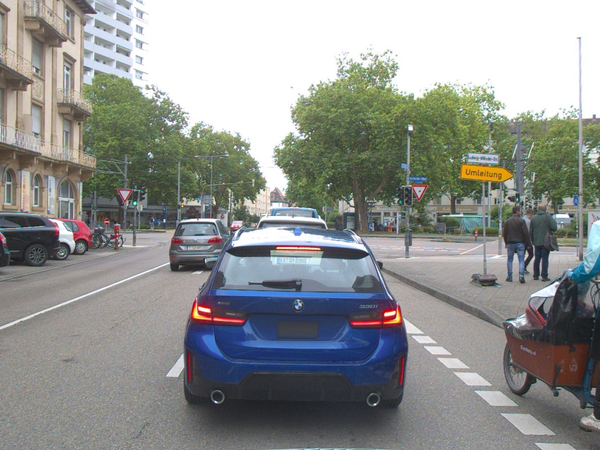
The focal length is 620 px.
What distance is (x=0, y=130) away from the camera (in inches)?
1239

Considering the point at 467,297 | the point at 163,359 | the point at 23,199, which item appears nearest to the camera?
the point at 163,359

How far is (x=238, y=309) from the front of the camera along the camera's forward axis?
4327mm

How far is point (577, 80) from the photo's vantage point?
22590 mm

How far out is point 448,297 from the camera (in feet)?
42.0

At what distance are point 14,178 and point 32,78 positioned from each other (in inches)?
202

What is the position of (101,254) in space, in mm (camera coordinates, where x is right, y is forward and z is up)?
(-8723, 27091, -1246)

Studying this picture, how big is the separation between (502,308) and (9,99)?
95.9 feet

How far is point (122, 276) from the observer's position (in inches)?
684

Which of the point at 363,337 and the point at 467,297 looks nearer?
the point at 363,337

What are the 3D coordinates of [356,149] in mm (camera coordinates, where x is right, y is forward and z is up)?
(7024, 76886, 8961)

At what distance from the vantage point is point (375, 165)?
2738 inches

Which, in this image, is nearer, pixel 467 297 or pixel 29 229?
pixel 467 297

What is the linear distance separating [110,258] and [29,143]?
1210cm

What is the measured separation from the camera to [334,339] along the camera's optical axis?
4341 mm

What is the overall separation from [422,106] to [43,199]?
4487 centimetres

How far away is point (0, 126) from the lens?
31.5 metres

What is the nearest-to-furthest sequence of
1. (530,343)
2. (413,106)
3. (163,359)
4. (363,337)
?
(363,337) → (530,343) → (163,359) → (413,106)

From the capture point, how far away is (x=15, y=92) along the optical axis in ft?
106

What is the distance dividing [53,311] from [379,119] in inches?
2331

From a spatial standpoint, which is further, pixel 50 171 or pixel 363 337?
pixel 50 171

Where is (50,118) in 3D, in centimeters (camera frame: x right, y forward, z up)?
(-1524, 3770, 619)

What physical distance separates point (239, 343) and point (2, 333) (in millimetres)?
5853
